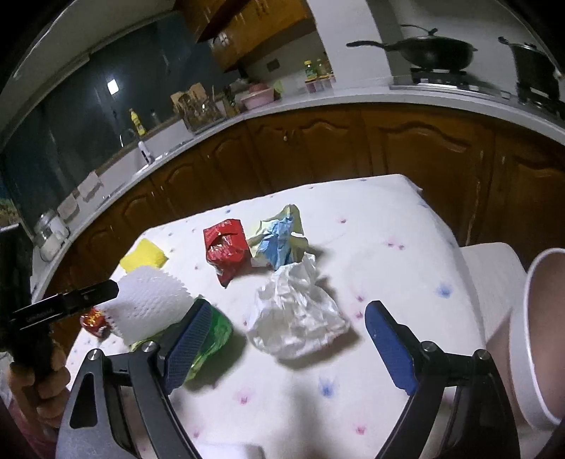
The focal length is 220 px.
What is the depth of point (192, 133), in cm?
143.9
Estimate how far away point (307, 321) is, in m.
0.153
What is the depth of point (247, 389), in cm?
15.9
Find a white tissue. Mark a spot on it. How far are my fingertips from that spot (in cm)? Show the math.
Where the fingertips would meet: at (288, 302), depth ≈ 12.9 cm
White tissue: at (296, 311), depth ≈ 15.7 cm
Forward = object depth - fingertip depth = 15.7 - 12.9 = 2.8 cm
Right of the fingertips ≈ 0.6 cm
Down from the fingertips ≈ 1.5 cm
Straight-line distance = sqrt(forward^2 + right^2 + down^2) = sqrt(2.8^2 + 0.6^2 + 1.5^2) = 3.2 cm
